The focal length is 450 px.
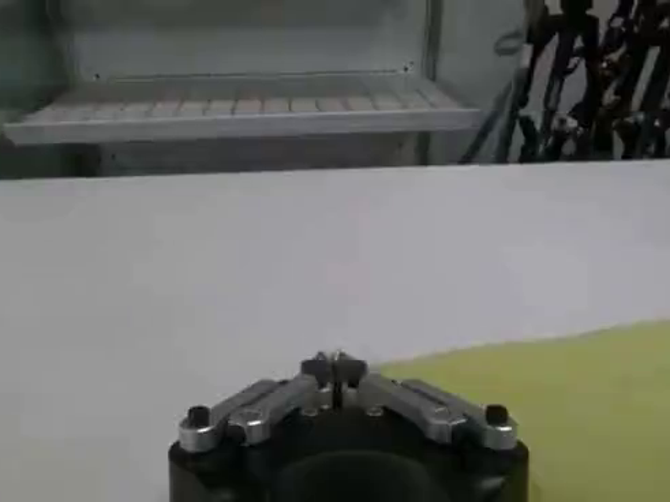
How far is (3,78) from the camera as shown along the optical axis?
0.825 metres

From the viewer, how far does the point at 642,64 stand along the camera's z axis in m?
1.015

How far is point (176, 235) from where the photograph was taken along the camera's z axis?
0.337 metres

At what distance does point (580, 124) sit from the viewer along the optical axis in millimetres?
982

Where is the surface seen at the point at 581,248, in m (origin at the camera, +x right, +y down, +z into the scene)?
(0.178, -0.001, 0.337)

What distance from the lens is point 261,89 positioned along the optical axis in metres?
1.033

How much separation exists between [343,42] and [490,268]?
3.269ft

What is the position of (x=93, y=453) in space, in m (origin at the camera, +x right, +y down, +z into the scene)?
(-0.100, 0.084, 0.178)

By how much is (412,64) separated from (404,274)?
3.379ft

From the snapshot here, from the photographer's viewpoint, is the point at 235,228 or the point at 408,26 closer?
the point at 235,228

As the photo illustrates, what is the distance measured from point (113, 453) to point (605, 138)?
1.237m

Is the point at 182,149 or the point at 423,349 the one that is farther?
the point at 182,149

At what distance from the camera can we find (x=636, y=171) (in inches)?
18.69

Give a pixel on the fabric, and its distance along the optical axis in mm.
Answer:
(605, 401), 214 mm

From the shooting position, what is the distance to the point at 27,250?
313mm

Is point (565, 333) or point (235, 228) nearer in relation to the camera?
point (565, 333)

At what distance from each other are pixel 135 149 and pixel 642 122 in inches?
48.83

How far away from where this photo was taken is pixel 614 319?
0.268 metres
